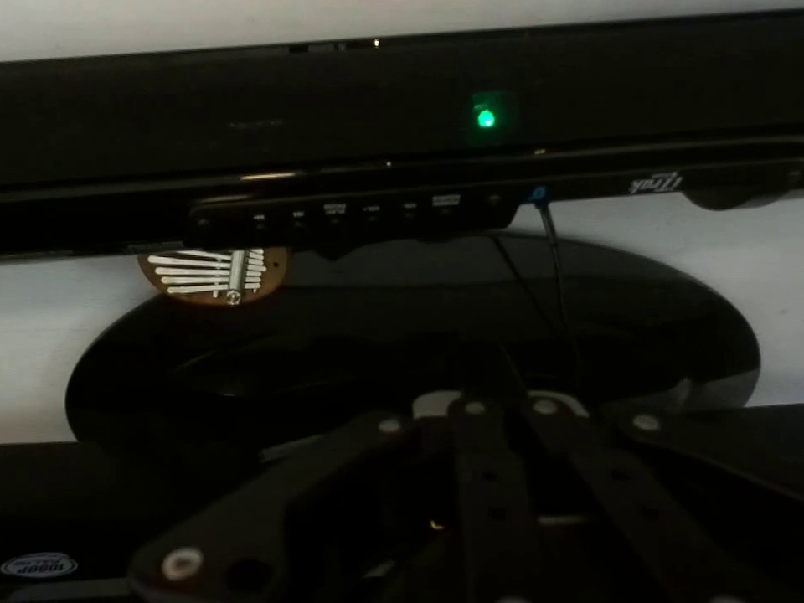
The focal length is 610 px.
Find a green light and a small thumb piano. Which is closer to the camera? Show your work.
Green light: at (485, 117), depth ~ 21.5 cm
Small thumb piano: at (213, 275), depth ~ 27.6 cm
Compare the depths: 21.5 < 27.6
Closer to the camera: green light
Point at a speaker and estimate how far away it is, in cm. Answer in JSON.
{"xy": [122, 134], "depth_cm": 21.1}
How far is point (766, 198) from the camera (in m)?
0.232
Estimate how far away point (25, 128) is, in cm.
21.1
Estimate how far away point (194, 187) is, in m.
0.205
